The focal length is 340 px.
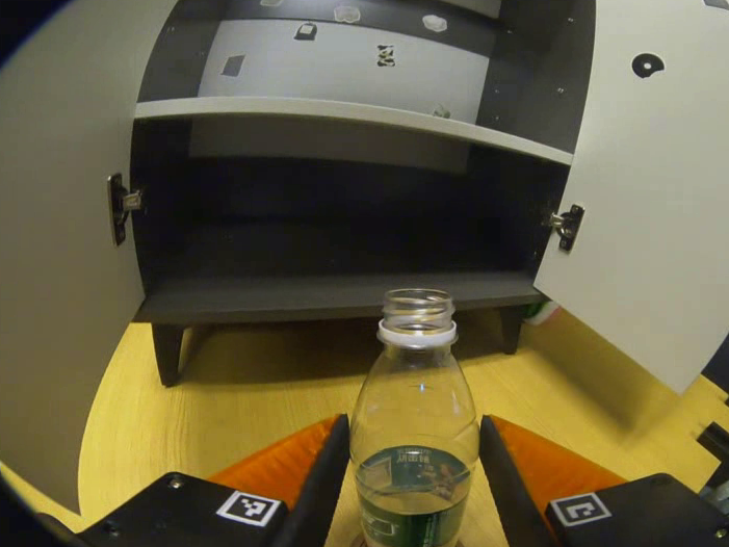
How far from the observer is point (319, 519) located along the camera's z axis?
0.269 feet

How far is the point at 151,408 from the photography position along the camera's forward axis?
1.003ft

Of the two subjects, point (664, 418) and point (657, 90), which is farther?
point (664, 418)

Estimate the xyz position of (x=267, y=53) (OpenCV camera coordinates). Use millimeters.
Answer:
(-169, -388, 398)

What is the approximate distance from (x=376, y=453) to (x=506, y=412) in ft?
1.012

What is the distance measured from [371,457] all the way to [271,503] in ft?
0.188

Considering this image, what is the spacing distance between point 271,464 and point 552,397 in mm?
409

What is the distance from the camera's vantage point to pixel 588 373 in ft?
1.348

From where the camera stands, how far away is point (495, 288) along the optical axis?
385mm

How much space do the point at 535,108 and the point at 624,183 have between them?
0.718 feet

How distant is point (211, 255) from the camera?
400 mm

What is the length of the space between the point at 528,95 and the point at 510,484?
1.745ft

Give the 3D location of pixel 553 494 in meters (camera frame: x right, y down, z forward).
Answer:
(0.056, 0.080, 0.069)

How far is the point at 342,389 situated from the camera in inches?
14.95

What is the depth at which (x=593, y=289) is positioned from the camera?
0.292 metres

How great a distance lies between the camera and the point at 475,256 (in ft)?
1.533

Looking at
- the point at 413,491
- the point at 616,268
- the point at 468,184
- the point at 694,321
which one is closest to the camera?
the point at 413,491

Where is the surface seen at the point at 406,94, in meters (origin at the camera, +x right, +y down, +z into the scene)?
(0.058, -0.342, 0.480)

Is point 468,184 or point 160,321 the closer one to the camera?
point 160,321

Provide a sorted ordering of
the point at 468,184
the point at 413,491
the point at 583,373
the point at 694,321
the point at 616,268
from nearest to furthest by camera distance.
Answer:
the point at 413,491 < the point at 694,321 < the point at 616,268 < the point at 583,373 < the point at 468,184

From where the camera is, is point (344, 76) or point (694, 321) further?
point (344, 76)

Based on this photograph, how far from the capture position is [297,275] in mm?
383

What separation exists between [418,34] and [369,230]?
1.324 ft
